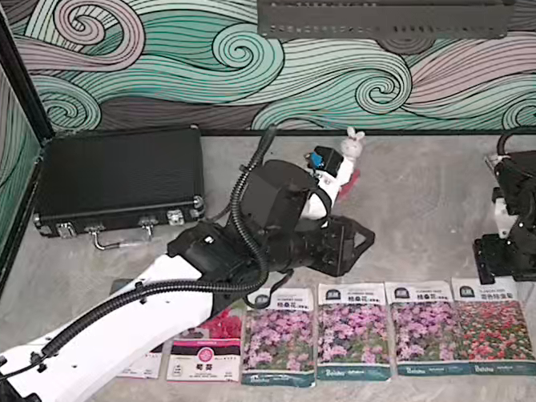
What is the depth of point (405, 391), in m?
0.89
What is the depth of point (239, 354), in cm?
91.8
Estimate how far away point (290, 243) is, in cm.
64.5
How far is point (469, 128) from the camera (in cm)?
127.2
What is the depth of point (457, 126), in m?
1.26
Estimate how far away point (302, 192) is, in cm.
59.7
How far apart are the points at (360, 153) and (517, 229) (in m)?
0.41
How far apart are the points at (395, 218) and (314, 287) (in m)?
0.21
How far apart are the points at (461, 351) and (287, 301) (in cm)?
29.0
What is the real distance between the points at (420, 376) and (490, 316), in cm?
16.9
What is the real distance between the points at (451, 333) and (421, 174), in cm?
34.5
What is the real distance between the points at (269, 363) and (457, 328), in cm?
30.9
